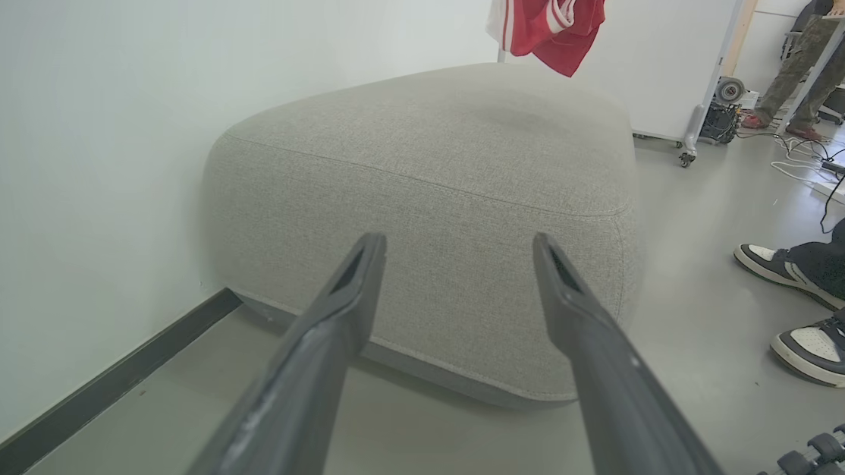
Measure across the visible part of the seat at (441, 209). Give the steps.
Physical size ≈ 52.8 cm
Opposite edges: (227, 130), (639, 282)
Apparent size = √((639 - 227)² + (282 - 130)²) = 439 px
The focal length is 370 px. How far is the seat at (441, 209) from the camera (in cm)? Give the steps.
Depth = focal length · physical size / apparent size = 370 · 52.8 / 439 = 44.5 cm
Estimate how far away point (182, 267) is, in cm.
51.7
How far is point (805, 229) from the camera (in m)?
1.154
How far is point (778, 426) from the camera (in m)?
0.538
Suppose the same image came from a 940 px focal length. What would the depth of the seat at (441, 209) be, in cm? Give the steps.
Depth = focal length · physical size / apparent size = 940 · 52.8 / 439 = 113.1 cm
